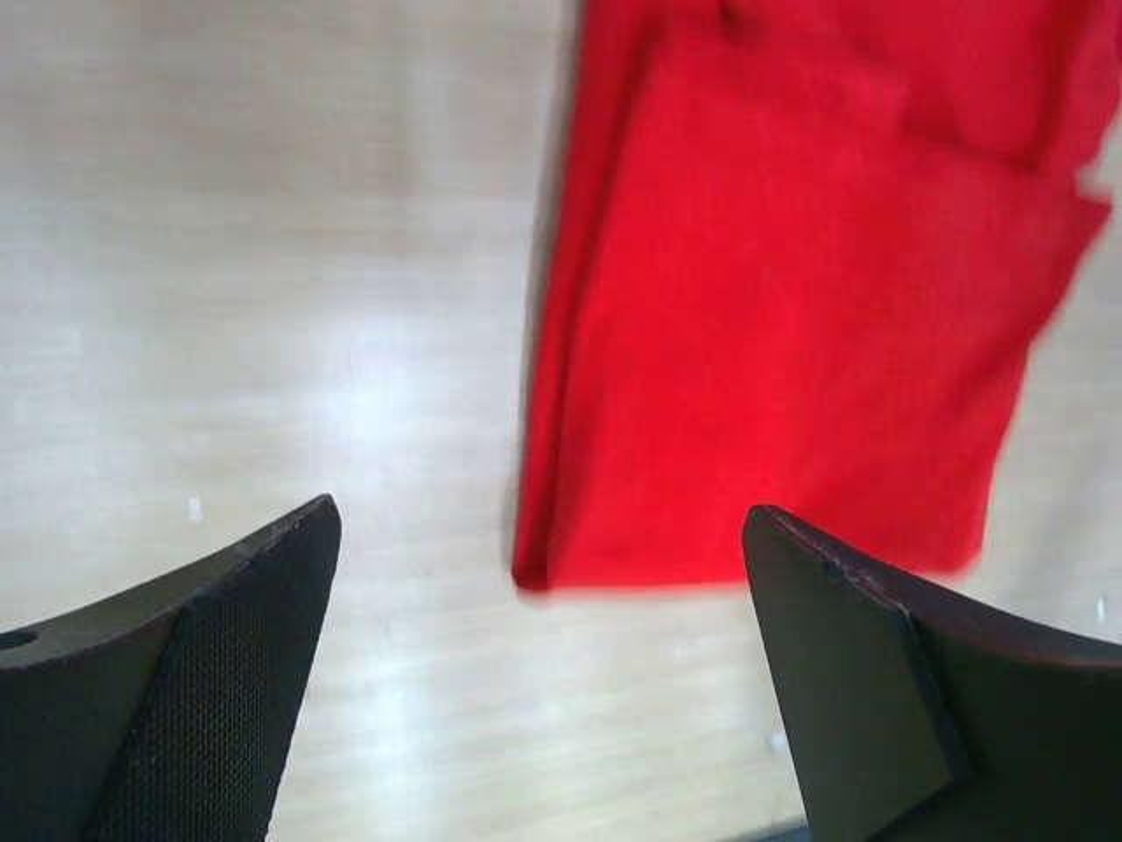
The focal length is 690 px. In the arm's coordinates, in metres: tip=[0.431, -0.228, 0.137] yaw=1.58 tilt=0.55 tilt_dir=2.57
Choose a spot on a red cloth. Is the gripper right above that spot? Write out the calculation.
Red cloth: pixel (800, 299)
Where the gripper would land: (444, 345)
Offset right in the picture ≈ 0.141 m
Offset up in the picture ≈ 0.011 m
Picture right, in the arm's axes = (cos(yaw), sin(yaw)) = (cos(1.58), sin(1.58)) = (-0.009, 1.000)
Picture up, in the arm's axes = (-sin(yaw), cos(yaw)) = (-1.000, -0.009)
Move = offset right * picture right + offset up * picture up = 0.141 * (-0.009, 1.000) + 0.011 * (-1.000, -0.009) = (-0.012, 0.141) m
Goal = tip + move = (0.431, -0.228) + (-0.012, 0.141) = (0.419, -0.087) m
Distance to move = sqrt((-0.012)^2 + 0.141^2) = 0.142 m
Lined up (within 0.02 m)? 0.142 >= 0.02, so no
